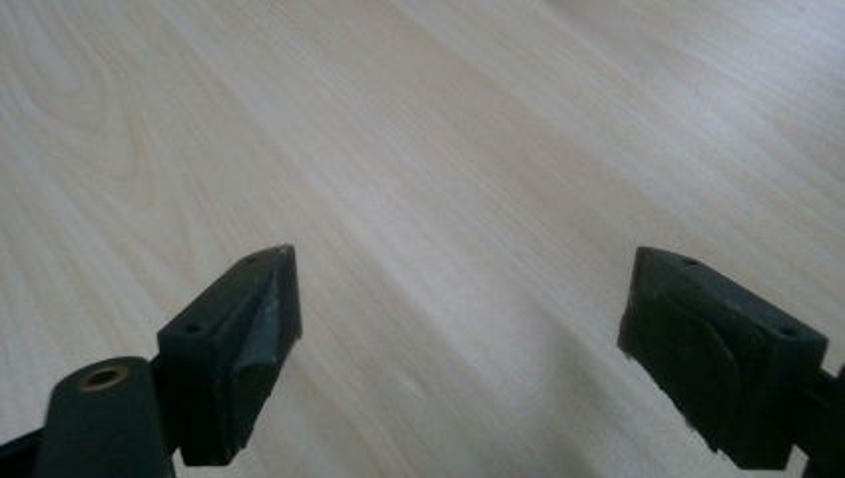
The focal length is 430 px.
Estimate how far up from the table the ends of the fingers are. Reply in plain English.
The fingertips are 2.1 centimetres off the table.
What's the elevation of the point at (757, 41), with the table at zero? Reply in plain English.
The point at (757, 41) is 0.0 centimetres above the table.
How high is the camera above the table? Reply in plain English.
The camera is 12.5 centimetres above the table.
